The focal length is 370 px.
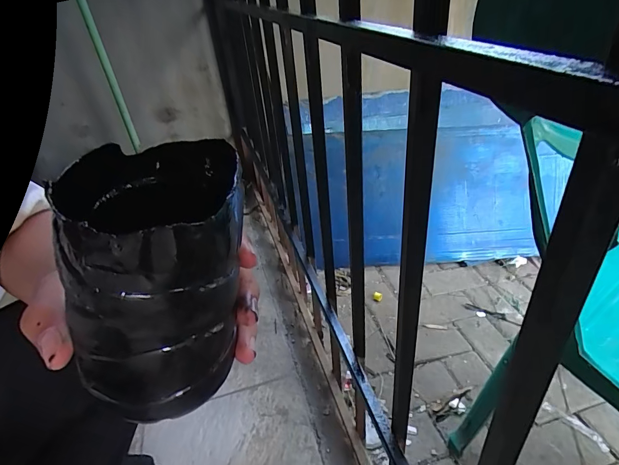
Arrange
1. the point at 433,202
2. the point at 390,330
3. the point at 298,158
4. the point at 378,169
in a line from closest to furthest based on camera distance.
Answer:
1. the point at 298,158
2. the point at 390,330
3. the point at 378,169
4. the point at 433,202

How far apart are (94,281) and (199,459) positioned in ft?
2.046

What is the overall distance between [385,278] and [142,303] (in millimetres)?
1128

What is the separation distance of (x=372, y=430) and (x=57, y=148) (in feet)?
4.050

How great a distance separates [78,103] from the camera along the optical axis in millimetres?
1115

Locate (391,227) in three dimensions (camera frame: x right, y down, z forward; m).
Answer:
(0.267, -0.015, 1.220)

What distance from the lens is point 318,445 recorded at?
0.639 m

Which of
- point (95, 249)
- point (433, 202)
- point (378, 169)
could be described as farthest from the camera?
point (433, 202)

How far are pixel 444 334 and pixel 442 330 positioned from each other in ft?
0.049

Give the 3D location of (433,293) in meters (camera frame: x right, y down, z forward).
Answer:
(0.386, 0.190, 1.167)

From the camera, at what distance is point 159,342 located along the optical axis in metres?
0.163

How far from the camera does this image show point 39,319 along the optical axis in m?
0.183

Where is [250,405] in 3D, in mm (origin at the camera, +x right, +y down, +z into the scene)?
(-111, 327, 707)

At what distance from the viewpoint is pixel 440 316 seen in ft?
3.556

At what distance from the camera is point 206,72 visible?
114.5 cm

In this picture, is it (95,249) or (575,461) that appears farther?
(575,461)

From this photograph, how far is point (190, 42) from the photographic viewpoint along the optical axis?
1110 millimetres

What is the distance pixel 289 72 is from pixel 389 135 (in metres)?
0.744

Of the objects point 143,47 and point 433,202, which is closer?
point 143,47

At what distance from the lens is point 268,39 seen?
0.573 metres

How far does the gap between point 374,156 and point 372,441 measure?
2.617ft

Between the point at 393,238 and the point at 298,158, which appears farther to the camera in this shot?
the point at 393,238

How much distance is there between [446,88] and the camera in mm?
1312
